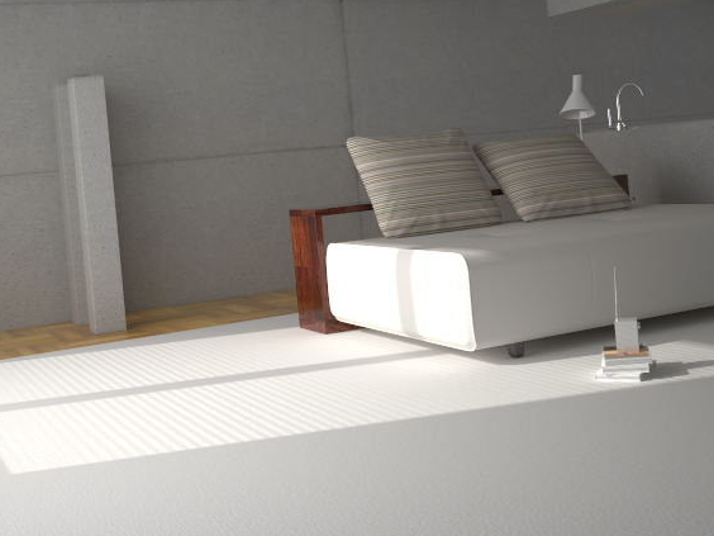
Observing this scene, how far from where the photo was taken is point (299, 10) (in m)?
8.85

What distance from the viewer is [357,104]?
29.9ft

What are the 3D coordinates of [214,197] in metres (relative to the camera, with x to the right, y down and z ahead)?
(-1.10, -0.55, 8.65)

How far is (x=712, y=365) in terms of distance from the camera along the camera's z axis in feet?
15.4

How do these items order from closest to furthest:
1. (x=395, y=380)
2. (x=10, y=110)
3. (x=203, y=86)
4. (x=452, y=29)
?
1. (x=395, y=380)
2. (x=10, y=110)
3. (x=203, y=86)
4. (x=452, y=29)

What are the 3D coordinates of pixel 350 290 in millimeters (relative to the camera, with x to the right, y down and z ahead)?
(-37, 121, 6163)

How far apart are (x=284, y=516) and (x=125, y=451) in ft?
3.72

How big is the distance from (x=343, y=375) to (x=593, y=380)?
1.20 meters

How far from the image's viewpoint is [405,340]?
6.03m

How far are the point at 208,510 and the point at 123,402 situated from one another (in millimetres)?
1817

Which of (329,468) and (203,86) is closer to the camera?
(329,468)

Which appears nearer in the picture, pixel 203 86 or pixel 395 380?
pixel 395 380

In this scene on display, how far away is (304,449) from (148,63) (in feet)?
16.6

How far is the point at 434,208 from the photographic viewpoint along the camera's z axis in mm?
6371

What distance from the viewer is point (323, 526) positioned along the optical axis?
3.17 meters

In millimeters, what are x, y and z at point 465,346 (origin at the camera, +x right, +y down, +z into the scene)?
(491, 352, 5117)

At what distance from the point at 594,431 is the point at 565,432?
10cm

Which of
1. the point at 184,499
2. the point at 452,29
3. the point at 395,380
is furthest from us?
the point at 452,29

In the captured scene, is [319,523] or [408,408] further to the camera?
[408,408]

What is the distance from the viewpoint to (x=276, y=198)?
29.1ft

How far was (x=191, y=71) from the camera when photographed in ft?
27.9

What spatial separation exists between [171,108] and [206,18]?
2.48 feet

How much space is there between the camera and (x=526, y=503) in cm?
318
